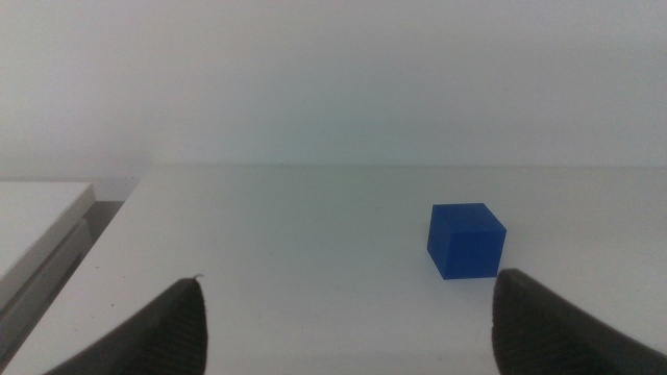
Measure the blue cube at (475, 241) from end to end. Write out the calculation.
Real span: about 7.0 cm
Endpoints: (427, 241), (503, 241)
Span in the image = 503 - 427 = 76 px
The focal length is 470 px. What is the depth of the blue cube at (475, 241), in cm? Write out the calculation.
Distance = focal length * real span / span in the image = 470 * 7.0 / 76 = 43.3 cm
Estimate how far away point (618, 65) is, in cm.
60.3
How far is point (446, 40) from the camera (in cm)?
57.8
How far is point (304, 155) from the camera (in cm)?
64.0
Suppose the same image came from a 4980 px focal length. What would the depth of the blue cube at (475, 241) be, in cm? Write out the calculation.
Distance = focal length * real span / span in the image = 4980 * 7.0 / 76 = 458.7 cm
